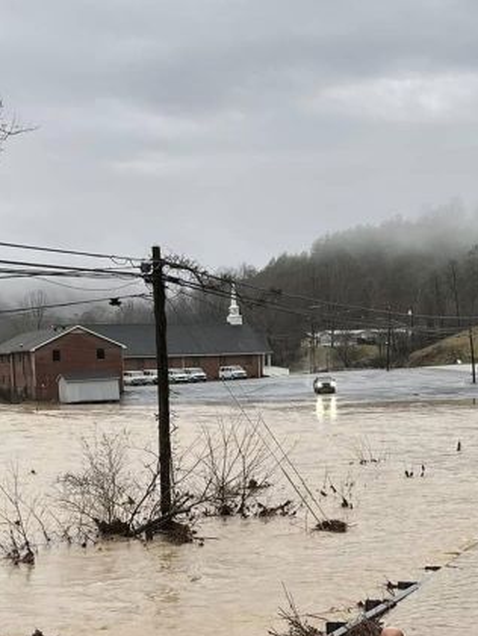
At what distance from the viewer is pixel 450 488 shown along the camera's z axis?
37525 millimetres

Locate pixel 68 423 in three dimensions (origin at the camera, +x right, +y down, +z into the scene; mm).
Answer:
(-11203, 6938, 78390)

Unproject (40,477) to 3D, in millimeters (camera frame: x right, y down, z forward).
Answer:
(-7413, 5949, 44122)

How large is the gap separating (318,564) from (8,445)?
1537 inches

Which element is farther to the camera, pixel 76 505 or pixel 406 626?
pixel 76 505

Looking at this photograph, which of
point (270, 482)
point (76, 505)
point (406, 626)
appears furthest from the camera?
point (270, 482)

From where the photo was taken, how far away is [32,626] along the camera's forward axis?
18.6 m

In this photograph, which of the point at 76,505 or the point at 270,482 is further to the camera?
the point at 270,482

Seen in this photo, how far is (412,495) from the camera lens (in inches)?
1405

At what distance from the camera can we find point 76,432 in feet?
228

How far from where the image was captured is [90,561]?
2507 centimetres

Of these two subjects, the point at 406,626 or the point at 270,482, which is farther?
the point at 270,482

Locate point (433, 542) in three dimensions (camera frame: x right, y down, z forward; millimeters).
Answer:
(4294, 4974, 26431)

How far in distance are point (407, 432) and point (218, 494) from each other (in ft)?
103

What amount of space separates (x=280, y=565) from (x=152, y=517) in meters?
6.90

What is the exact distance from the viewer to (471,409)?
7880 cm

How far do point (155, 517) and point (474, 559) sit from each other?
9312 mm

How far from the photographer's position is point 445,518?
100 ft

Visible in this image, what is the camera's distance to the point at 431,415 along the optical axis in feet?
245

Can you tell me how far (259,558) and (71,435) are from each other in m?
43.5

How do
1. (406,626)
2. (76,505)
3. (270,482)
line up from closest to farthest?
(406,626)
(76,505)
(270,482)

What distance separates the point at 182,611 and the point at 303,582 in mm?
3158

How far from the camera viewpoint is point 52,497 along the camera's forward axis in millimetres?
37067
